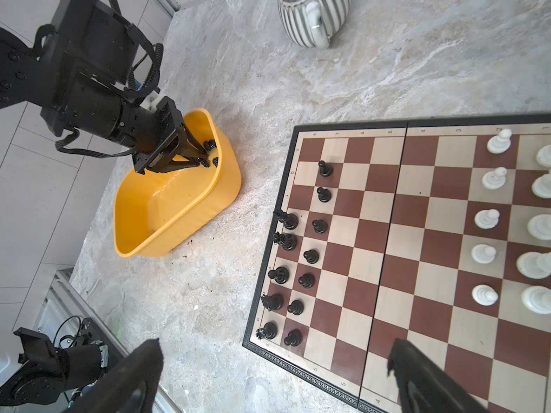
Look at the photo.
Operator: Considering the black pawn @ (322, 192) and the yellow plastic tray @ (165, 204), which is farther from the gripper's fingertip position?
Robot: yellow plastic tray
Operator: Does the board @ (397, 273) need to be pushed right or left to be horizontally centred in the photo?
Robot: left
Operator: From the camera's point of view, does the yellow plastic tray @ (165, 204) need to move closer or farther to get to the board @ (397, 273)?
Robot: closer
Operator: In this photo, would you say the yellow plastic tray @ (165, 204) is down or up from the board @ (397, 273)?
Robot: up
